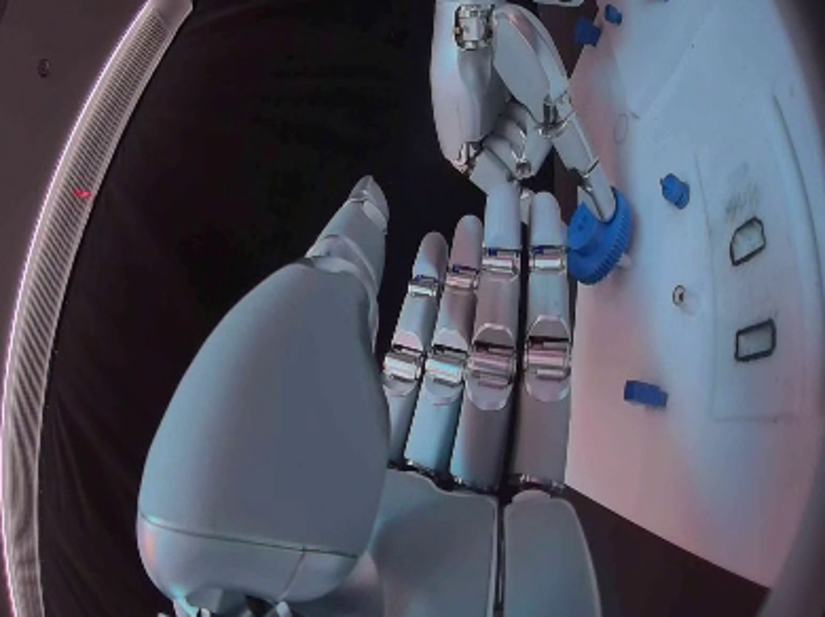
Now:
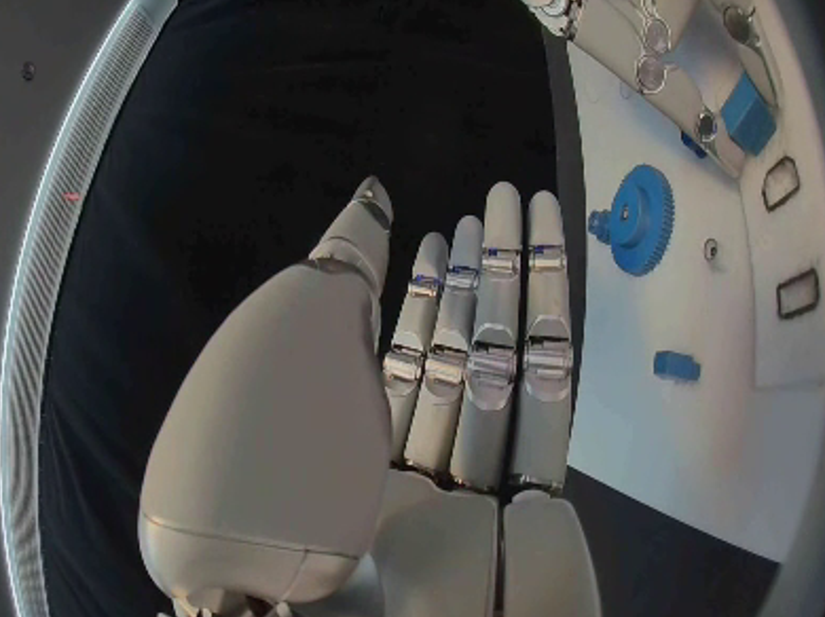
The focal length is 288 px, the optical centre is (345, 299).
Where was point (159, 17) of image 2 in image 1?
[174, 22]
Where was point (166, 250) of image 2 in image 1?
[175, 251]
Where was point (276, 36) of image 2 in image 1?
[288, 48]
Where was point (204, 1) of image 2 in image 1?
[218, 8]
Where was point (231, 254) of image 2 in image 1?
[239, 259]
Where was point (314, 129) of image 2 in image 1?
[323, 142]
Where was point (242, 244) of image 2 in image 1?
[250, 249]
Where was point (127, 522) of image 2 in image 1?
[127, 520]
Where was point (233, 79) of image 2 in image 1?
[245, 88]
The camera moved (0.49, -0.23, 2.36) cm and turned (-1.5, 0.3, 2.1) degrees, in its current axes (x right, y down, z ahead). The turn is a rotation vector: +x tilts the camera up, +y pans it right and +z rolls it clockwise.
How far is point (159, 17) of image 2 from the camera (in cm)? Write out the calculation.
In image 1: (174, 22)
Lens distortion: too large to triangulate
Depth ≈ 98.7 cm
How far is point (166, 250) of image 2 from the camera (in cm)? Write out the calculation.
In image 1: (175, 251)
Lens distortion: too large to triangulate
Depth ≈ 72.1 cm
